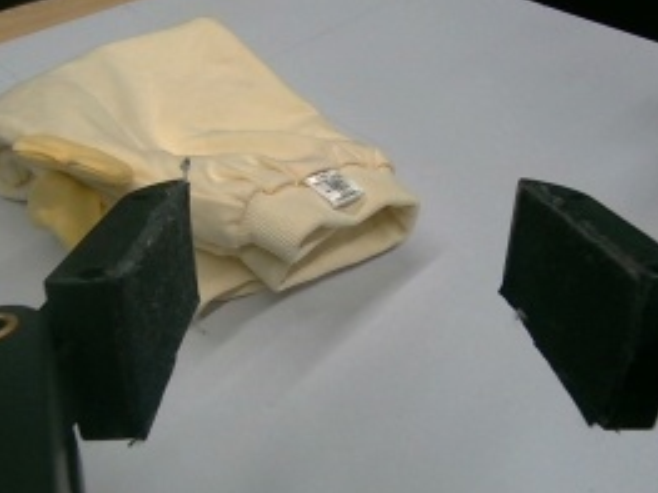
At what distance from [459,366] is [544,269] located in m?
0.15

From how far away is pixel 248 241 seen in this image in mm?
219

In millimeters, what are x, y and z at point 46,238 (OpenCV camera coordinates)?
(-140, -4, 268)

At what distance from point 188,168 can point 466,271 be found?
14.2cm

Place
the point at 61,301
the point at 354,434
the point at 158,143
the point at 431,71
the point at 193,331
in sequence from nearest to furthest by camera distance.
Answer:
the point at 61,301 → the point at 354,434 → the point at 193,331 → the point at 158,143 → the point at 431,71

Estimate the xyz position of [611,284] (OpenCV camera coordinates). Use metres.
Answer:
(0.041, 0.005, 0.078)

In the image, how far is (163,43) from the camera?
1.045ft

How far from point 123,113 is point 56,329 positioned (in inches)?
8.61

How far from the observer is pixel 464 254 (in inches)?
10.96

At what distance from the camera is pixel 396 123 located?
357 mm

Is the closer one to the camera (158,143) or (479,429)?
(479,429)

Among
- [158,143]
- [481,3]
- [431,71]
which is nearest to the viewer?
[158,143]

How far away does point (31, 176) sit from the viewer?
0.894 feet

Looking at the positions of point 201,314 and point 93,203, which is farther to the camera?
point 201,314

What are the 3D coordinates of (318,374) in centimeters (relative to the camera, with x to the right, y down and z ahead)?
(-0.4, 5.3, 22.5)

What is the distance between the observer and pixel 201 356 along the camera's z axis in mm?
228

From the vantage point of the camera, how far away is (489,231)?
0.29 m

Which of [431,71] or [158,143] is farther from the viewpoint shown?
[431,71]

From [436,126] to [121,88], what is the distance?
0.19 meters

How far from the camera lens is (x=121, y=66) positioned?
0.30 meters

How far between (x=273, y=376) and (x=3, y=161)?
0.17 metres

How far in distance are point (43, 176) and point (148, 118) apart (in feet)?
0.25

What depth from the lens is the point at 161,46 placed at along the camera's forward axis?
0.32 metres
